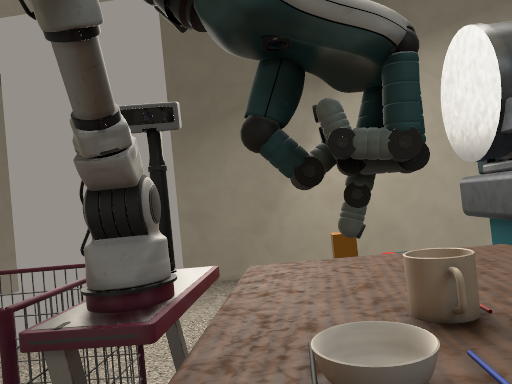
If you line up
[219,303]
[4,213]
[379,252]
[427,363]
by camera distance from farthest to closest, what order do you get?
1. [4,213]
2. [379,252]
3. [219,303]
4. [427,363]

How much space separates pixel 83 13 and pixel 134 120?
44.6 cm

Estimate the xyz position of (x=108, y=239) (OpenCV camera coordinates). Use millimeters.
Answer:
(-269, 87, 723)

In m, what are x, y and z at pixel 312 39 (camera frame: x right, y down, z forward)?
(0.026, -0.071, 0.186)

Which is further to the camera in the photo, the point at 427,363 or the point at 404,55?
the point at 427,363

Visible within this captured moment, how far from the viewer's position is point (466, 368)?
473 mm

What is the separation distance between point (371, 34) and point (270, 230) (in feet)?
17.379

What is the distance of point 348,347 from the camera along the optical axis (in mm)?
506

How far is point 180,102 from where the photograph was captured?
559.1cm

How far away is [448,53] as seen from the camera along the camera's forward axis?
2310 mm

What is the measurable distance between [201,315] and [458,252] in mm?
3406

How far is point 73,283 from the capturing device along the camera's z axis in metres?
0.805

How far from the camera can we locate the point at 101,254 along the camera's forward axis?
0.707 meters

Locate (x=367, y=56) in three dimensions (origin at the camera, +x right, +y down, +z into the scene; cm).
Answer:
(5.0, -6.1, 17.9)

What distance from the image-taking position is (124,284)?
2.241 feet

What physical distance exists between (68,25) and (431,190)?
5356mm

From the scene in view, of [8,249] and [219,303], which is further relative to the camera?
[8,249]

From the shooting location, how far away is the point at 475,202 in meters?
2.118

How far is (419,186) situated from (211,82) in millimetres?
3161

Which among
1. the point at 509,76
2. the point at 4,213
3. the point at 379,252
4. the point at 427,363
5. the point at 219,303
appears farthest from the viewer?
the point at 4,213

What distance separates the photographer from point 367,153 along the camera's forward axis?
18.3 cm

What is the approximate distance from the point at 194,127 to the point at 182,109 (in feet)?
1.018
